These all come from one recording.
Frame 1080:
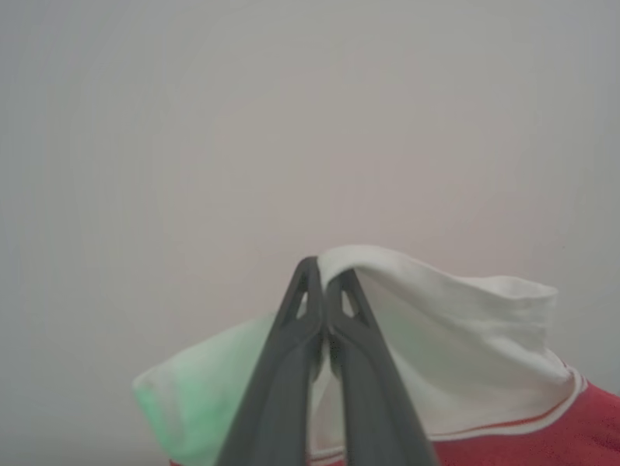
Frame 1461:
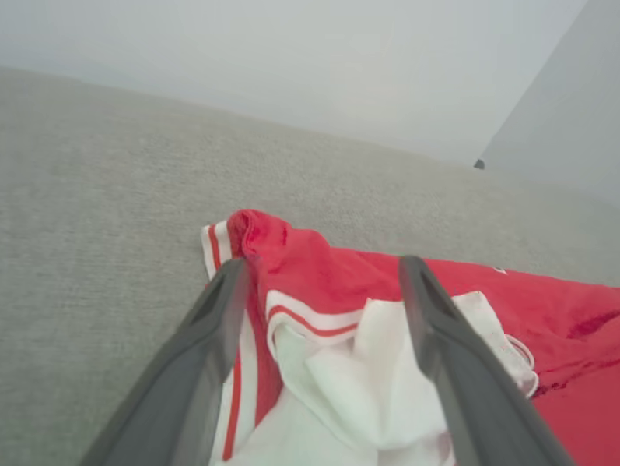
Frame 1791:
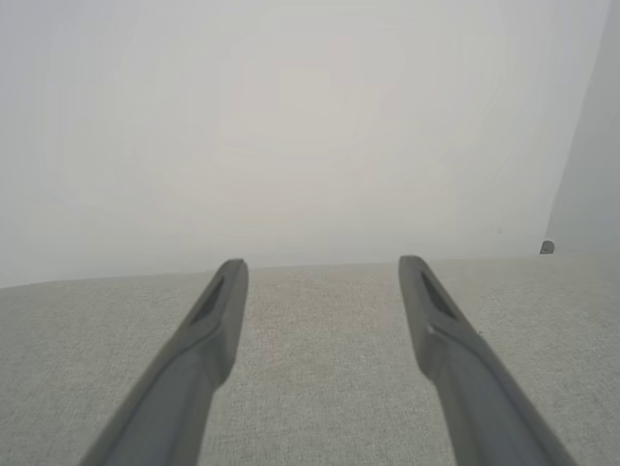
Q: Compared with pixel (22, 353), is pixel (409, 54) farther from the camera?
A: Yes
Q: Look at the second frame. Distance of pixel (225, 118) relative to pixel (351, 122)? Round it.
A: It's about 12 inches.
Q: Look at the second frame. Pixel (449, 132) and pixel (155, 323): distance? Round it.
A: It's about 25 inches.
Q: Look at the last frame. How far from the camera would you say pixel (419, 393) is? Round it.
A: Approximately 11 inches.
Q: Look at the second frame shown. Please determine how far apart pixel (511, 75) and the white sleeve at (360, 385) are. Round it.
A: Roughly 25 inches.
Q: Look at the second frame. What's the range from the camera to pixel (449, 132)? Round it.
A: I'd say 27 inches.
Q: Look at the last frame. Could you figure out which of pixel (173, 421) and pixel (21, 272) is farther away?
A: Pixel (21, 272), by depth.
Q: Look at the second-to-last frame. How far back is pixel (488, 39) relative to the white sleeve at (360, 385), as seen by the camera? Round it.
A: 16 inches farther.
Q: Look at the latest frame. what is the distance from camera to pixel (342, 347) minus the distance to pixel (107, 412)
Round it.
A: Pixel (342, 347) is farther by 2 inches.
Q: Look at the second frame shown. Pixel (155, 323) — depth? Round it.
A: Estimated at 7 inches.
